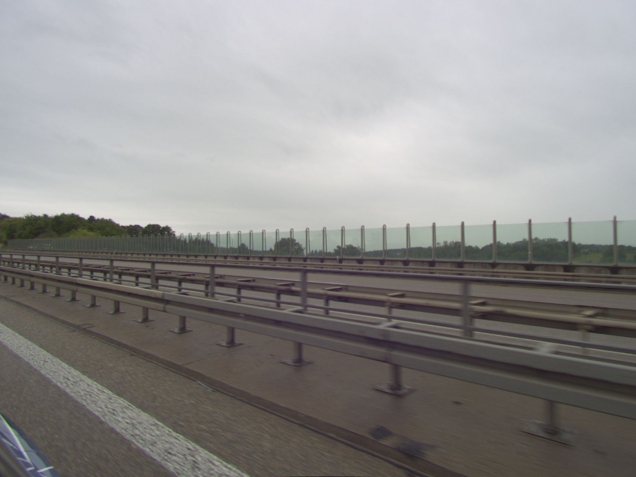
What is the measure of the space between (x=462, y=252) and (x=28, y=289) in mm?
22063

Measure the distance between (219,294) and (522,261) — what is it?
1796 cm

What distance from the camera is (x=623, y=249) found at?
19.5 m

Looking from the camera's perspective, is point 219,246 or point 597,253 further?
point 219,246

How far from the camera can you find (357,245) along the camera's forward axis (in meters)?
30.9

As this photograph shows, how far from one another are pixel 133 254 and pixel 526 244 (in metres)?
53.6

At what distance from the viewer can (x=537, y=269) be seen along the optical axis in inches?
867

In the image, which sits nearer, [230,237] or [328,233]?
[328,233]

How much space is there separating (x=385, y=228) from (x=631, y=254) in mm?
14719

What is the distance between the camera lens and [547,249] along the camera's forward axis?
71.6ft

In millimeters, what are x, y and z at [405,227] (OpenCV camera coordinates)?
(6230, -728, 27945)

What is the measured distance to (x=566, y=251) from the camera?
835 inches

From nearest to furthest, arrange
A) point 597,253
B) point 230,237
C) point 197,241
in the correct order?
point 597,253 < point 230,237 < point 197,241

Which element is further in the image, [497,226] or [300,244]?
[300,244]

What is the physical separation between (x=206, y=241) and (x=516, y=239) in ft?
109

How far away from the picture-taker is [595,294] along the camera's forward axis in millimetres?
16725

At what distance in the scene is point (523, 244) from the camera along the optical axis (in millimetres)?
22738

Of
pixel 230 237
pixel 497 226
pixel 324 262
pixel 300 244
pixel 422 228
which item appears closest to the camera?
pixel 497 226

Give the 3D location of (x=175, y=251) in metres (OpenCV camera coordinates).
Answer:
(-18.06, 1.65, 50.78)

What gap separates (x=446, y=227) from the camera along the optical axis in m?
25.9

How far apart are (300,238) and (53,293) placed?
24.5 metres

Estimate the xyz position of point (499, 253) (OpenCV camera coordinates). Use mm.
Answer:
(10934, 863, 23546)

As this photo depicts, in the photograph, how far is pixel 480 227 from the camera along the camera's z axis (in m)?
24.4
